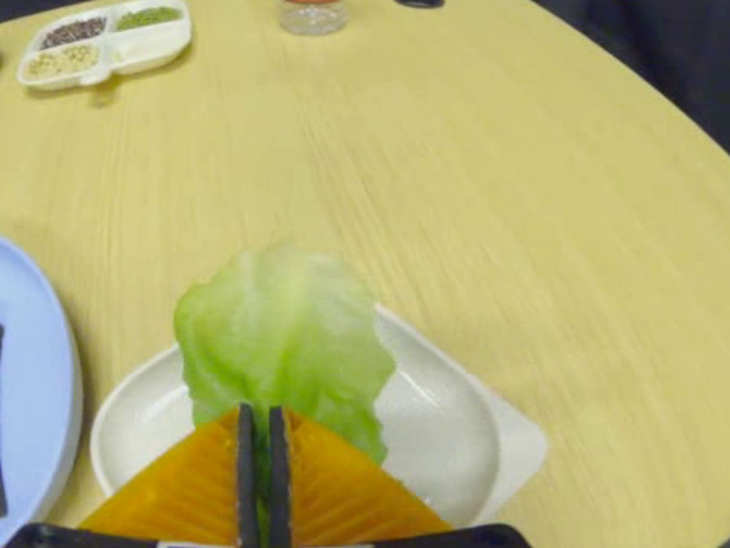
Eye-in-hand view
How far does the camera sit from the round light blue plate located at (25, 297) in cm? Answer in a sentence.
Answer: It's roughly 19.5 centimetres from the lens.
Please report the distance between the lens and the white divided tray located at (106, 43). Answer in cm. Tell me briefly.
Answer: 35.1 centimetres, roughly.
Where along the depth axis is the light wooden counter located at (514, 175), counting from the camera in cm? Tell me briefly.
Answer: Roughly 29.5 centimetres.
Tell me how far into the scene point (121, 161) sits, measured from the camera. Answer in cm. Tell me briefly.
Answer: Depth: 28.4 centimetres.
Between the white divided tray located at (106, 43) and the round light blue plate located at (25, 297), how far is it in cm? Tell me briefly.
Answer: Somewhere around 30.6 centimetres.
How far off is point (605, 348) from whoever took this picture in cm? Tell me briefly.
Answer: 21.5 centimetres, roughly.
